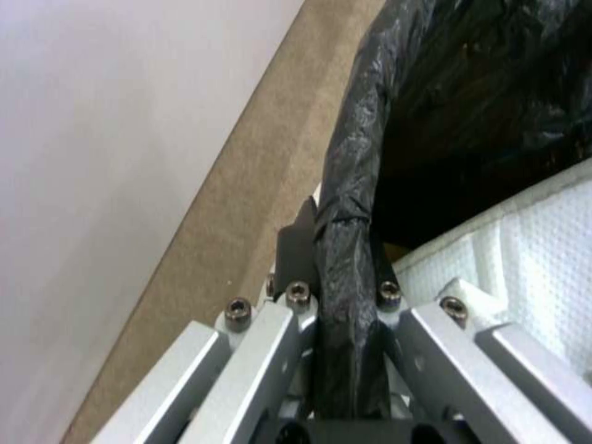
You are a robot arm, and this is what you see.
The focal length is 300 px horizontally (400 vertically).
<question>Taking 110 mm as the threshold, is pixel 240,420 beyond it from the camera?</question>
<answer>Nope.</answer>
<question>Please give distance of pixel 327,103 from pixel 57,411. Measure in millimeters. Leave out the unit.</question>
<answer>657</answer>
<question>Estimate the distance between the camera and pixel 27,362. Measure in millimeters. Leave out the unit.</question>
<answer>326</answer>
<question>Not the pixel distance, the real one: how far is pixel 96,375 from pixel 317,165 in millimeters? Leave out the unit.</question>
<answer>481</answer>
<question>Does the camera see pixel 317,165 from a shorter distance than pixel 96,375?</question>
<answer>Nope.</answer>
<question>Compute the depth of pixel 57,411 in camera coordinates. Measure in millimeters. Leave out the unit.</question>
<answer>390</answer>
<question>Tell me the distance between the camera and pixel 327,103. Measure in millimeters. Leave out the unit.</question>
<answer>738</answer>
<question>Tell me how far into the scene pixel 227,237 sits, measured from the camera. Measure in millimeters. Leave out the unit.</question>
<answer>565</answer>
